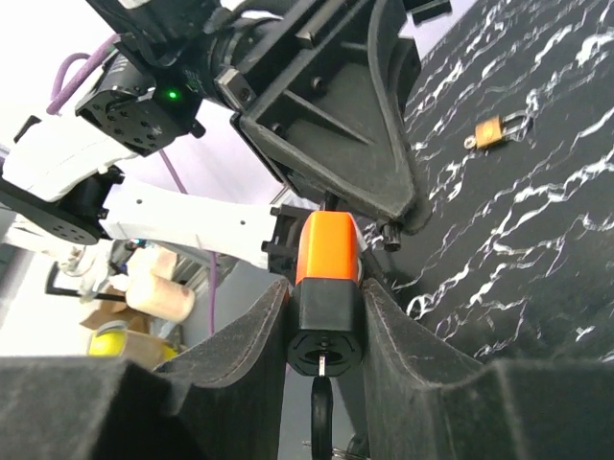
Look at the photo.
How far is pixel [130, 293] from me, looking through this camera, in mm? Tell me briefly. Pixel [130, 293] is at a depth of 837 millimetres.
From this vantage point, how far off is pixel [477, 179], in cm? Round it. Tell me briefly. The distance from the camera to pixel [477, 179] is 49 centimetres.
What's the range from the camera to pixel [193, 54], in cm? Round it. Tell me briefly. Pixel [193, 54] sits 25 centimetres from the camera.
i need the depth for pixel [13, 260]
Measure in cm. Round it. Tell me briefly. Pixel [13, 260] lies at roughly 255 centimetres from the camera.
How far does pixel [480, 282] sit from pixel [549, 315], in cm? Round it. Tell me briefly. The actual distance between pixel [549, 315] and pixel [480, 282] is close to 8 centimetres.
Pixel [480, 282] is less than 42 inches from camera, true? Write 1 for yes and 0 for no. 1
